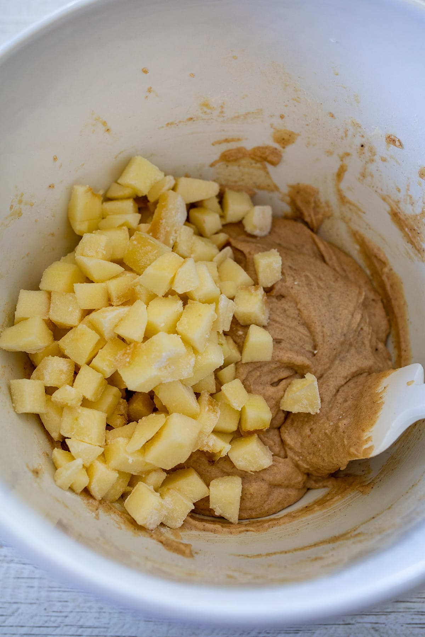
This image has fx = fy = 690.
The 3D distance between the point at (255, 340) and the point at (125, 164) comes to 12.9 centimeters.
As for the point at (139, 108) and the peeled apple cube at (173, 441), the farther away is the point at (139, 108).
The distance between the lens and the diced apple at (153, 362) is 32.7 centimeters.
